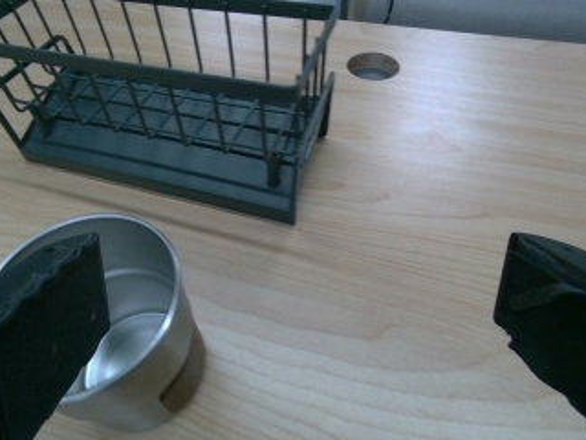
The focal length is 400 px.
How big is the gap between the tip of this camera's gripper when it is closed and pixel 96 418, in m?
0.118

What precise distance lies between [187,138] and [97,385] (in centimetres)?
19.6

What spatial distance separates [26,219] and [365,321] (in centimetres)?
24.4

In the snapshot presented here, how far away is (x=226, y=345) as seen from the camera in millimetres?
219

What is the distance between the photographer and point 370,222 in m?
0.271

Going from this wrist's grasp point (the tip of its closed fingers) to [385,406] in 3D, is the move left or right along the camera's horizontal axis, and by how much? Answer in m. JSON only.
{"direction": "right", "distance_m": 0.045}

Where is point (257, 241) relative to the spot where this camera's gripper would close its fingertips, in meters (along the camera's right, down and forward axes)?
(-0.025, 0.007, 0.149)

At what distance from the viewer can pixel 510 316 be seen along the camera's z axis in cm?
8.4

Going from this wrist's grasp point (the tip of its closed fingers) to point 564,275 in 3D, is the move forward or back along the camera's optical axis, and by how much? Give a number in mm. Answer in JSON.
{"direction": "back", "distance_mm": 40}

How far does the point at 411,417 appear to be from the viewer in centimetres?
19.8

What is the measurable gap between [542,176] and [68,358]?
32.1 centimetres

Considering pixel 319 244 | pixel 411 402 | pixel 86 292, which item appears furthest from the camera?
pixel 319 244

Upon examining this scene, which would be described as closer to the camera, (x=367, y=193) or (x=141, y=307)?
(x=141, y=307)

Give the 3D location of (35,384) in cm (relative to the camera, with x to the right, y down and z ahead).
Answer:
(-4.2, 2.7, 6.1)

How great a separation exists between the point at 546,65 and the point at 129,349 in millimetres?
427

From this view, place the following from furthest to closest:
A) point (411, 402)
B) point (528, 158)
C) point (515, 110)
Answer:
point (515, 110)
point (528, 158)
point (411, 402)

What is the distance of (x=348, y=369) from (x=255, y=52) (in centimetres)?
32.7

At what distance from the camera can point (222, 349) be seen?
217 millimetres

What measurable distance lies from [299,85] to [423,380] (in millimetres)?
162

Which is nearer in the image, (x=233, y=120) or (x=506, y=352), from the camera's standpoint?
(x=506, y=352)

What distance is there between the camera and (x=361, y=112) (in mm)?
344

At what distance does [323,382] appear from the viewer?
8.19 inches

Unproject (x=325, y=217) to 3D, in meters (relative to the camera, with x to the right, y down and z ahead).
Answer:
(0.021, -0.002, 0.274)

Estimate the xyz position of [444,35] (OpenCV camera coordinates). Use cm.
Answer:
(15.6, -19.2, 42.3)

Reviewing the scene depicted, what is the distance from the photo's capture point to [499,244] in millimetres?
260

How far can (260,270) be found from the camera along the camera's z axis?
24.8 centimetres
